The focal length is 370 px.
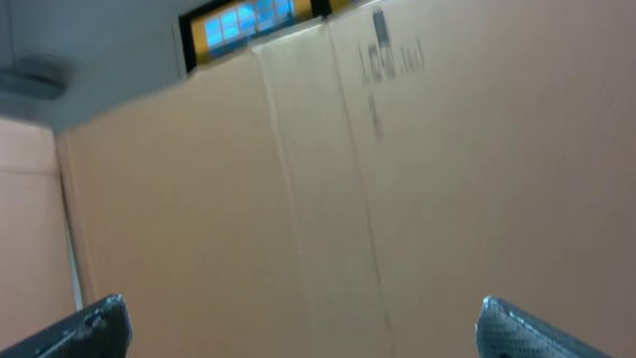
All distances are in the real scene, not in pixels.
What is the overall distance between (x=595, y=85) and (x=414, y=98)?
25.1 centimetres

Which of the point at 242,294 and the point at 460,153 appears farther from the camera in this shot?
the point at 242,294

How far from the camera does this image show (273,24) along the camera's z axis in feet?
7.16

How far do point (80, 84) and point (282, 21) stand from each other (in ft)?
5.88

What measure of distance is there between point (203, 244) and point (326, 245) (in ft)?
0.97

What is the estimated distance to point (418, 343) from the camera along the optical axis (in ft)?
2.08

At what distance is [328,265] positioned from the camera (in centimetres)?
69.0

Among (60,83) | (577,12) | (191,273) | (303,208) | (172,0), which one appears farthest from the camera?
(60,83)

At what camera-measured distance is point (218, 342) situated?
2.612 ft

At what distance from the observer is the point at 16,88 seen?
9.681 feet

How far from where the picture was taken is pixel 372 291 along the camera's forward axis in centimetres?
66.0

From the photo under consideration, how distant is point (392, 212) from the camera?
644 millimetres

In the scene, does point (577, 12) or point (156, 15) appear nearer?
point (577, 12)

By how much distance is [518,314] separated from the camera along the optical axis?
3.20 inches

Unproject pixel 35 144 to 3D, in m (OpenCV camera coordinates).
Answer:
(-0.814, -0.100, 1.006)

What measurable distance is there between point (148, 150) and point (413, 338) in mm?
711

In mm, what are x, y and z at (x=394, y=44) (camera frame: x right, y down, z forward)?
(132, -234, 638)

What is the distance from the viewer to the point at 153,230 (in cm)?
86.7

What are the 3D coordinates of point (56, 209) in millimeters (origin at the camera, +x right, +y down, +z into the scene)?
(-765, 89, 1025)

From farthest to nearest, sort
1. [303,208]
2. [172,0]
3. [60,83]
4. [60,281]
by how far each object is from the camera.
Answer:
1. [60,83]
2. [172,0]
3. [60,281]
4. [303,208]

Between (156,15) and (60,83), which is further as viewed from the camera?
(60,83)

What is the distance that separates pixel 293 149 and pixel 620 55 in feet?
1.71

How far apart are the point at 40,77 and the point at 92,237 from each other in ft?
8.87
